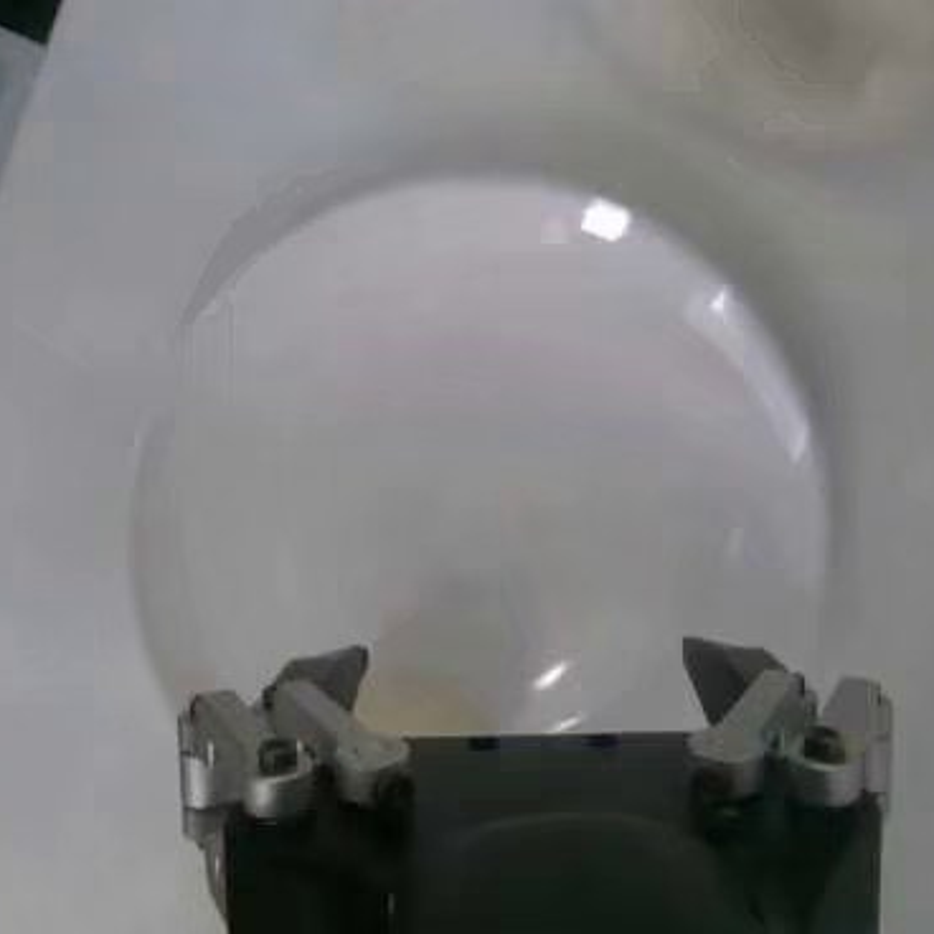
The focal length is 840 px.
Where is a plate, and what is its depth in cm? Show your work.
Location: (478, 458)
Edge pixels: (145, 456), (818, 456)
Span in pixels = 818 - 145 = 673 px
Physical span ~ 30.3 cm
Depth = focal length * physical span / span in pixels = 840 * 30.3 / 673 = 37.8 cm
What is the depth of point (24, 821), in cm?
38.7
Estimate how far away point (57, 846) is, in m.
0.389
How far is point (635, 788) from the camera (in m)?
0.151
